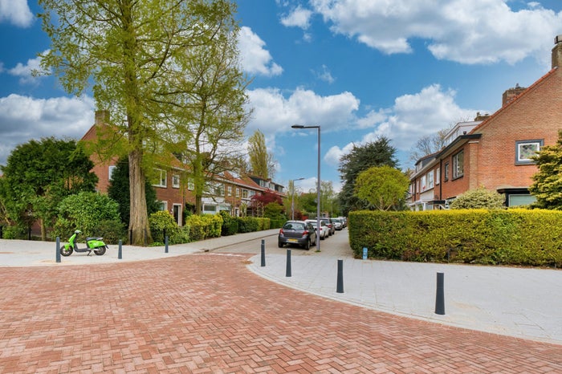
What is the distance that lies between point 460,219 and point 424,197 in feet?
64.3

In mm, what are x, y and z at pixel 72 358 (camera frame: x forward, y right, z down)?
(4246, -2606, 2144)

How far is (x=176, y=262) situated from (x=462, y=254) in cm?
1100

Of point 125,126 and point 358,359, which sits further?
point 125,126

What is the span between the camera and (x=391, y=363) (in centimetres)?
425

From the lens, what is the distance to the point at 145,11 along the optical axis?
15945mm

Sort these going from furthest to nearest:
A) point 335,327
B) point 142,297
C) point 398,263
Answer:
point 398,263
point 142,297
point 335,327

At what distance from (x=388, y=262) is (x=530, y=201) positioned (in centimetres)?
965

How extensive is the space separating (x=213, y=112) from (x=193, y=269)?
11.1 meters

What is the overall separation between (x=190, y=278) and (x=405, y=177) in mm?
13922

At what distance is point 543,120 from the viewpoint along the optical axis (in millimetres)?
17469

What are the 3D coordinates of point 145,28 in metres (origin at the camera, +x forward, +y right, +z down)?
(16.02, -6.38, -7.48)

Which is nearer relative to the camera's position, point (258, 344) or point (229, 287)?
point (258, 344)

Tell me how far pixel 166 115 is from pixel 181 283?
1068 cm

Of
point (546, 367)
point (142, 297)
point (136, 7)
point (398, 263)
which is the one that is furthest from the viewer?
point (136, 7)

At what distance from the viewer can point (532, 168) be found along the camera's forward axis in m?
17.5

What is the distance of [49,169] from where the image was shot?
19.2 meters

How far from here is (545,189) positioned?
46.6ft

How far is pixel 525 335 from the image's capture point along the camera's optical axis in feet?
18.3

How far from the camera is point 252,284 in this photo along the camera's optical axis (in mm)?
9148

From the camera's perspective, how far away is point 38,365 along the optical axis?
4027 mm

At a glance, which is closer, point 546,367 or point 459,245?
point 546,367

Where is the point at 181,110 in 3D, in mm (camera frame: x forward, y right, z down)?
(18188, -5356, -4108)
